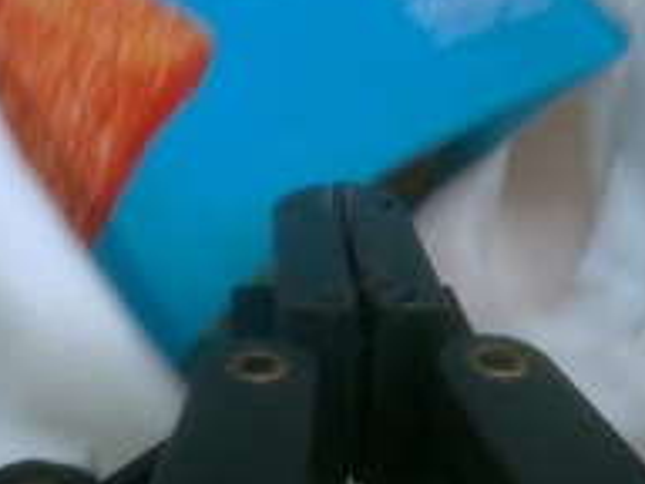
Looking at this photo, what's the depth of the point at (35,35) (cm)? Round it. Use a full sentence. The photo places the point at (35,35) at a depth of 13 centimetres.
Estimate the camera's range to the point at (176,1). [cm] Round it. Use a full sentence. From the viewpoint of this photo, the point at (176,1) is 13 centimetres away.
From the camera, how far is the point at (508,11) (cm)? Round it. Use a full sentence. The estimated depth of the point at (508,11) from the camera is 14 centimetres.
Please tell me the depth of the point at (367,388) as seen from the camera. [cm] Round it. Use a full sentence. The distance between the lens and the point at (367,388) is 8 centimetres.
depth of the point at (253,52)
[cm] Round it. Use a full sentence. From the viewpoint of this photo, the point at (253,52) is 12 centimetres away.
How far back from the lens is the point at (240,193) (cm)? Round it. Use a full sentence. Looking through the camera, the point at (240,193) is about 11 centimetres away.
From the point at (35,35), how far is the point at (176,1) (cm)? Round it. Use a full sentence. The point at (176,1) lies at a distance from the point at (35,35) of about 3 centimetres.
